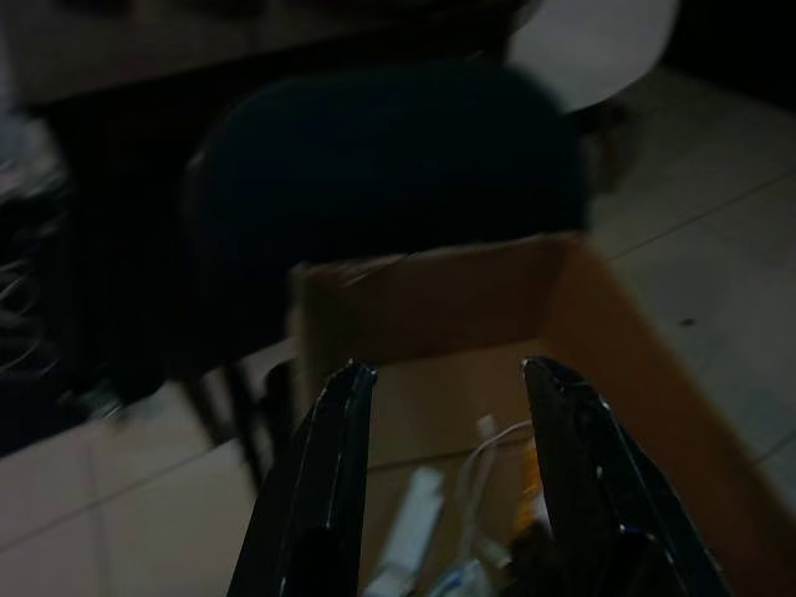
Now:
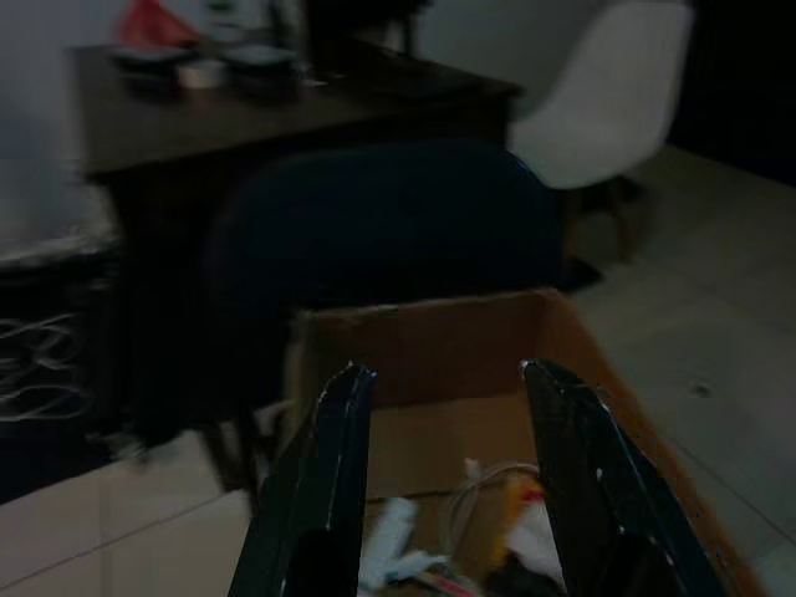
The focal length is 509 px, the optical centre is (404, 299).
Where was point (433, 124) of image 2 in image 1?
[425, 40]
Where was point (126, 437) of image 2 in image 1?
[101, 395]
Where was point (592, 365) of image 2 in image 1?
[623, 318]
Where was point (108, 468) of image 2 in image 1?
[84, 427]
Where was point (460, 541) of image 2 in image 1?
[481, 505]
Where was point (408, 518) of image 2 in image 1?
[425, 484]
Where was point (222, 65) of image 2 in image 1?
out of view
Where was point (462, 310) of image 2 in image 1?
[474, 258]
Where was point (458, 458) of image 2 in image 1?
[472, 417]
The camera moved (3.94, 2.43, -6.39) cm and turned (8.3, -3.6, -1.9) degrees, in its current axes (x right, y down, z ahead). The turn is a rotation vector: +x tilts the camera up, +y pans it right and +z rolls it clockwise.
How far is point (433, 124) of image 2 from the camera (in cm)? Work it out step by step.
Match in image 1: (425, 40)
Lens distortion: small
Corrected for the turn = (425, 40) rotated by (-8.3, 3.6, 1.9) degrees = (462, 127)
Shift in x = 462 - 433 = 29 px
Pixels from centre = 462 - 404 = 58 px
Depth = (focal length · move right - pixels from centre · move ahead) / shift = (509 · 3.94 - 58 · (-6.39)) / 29 = (2005.46 - (-370.62)) / 29 = 2376.08 / 29 = 81.9 cm
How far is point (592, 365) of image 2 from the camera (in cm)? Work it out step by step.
Match in image 1: (623, 318)
Lens distortion: small
Corrected for the turn = (623, 318) rotated by (-8.3, 3.6, 1.9) degrees = (664, 403)
Shift in x = 664 - 592 = 72 px
Pixels from centre = 664 - 404 = 260 px
Depth = (focal length · move right - pixels from centre · move ahead) / shift = (509 · 3.94 - 260 · (-6.39)) / 72 = (2005.46 - (-1661.4)) / 72 = 3666.86 / 72 = 50.9 cm
